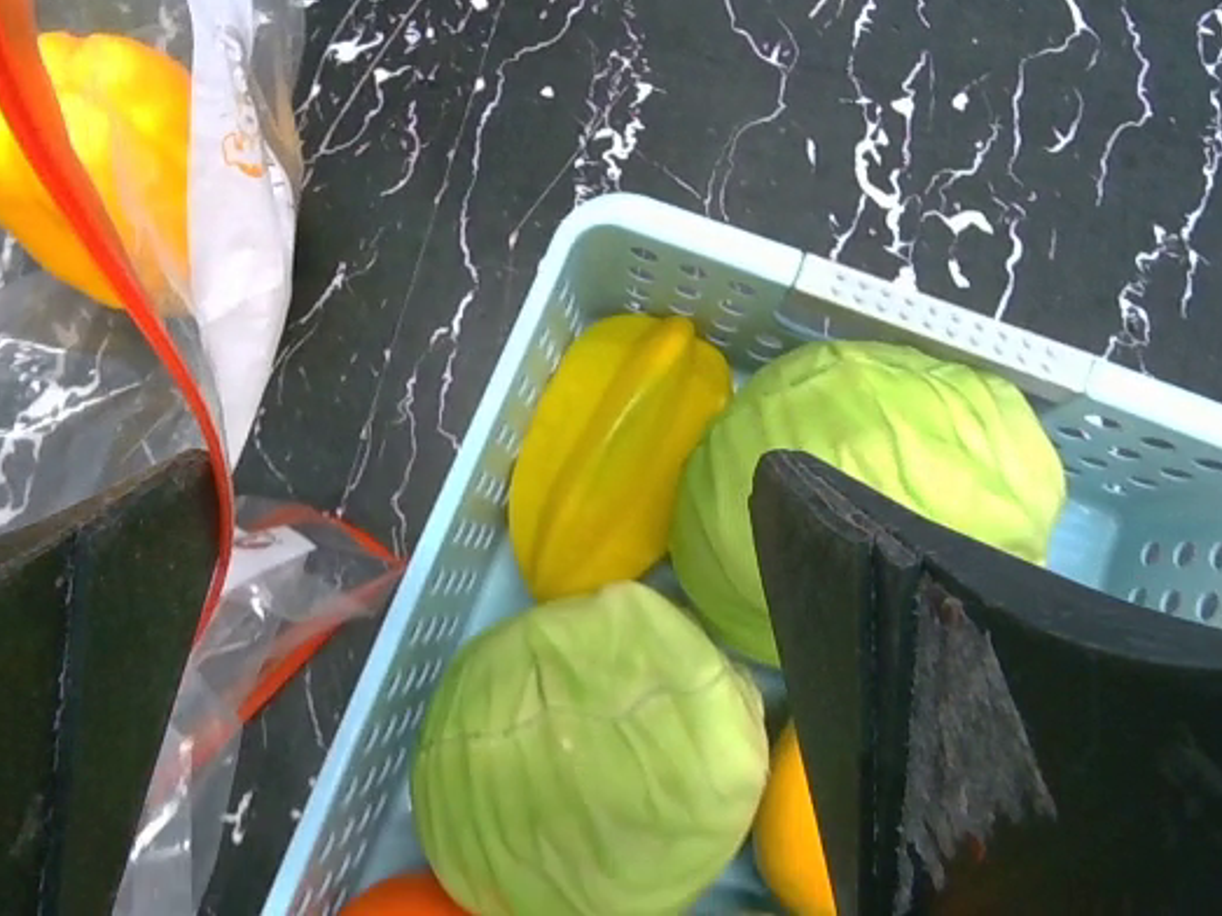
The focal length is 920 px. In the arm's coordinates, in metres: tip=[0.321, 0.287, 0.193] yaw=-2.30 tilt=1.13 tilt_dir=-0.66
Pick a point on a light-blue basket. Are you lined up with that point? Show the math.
Light-blue basket: pixel (1174, 519)
Spot straight below the gripper: (554, 522)
Offset right in the picture ~ 0.186 m
Offset up in the picture ~ 0.001 m
Picture right, in the arm's axes = (cos(yaw), sin(yaw)) = (cos(-2.30), sin(-2.30)) = (-0.666, -0.746)
Picture up, in the arm's axes = (-sin(yaw), cos(yaw)) = (0.746, -0.666)
Move = offset right * picture right + offset up * picture up = 0.186 * (-0.666, -0.746) + 0.001 * (0.746, -0.666) = (-0.123, -0.139) m
New position = tip + move = (0.321, 0.287) + (-0.123, -0.139) = (0.198, 0.148) m
Length of the move = sqrt((-0.123)**2 + (-0.139)**2) = 0.186 m
Lined up (within 0.02 m)? 0.186 >= 0.02, so no
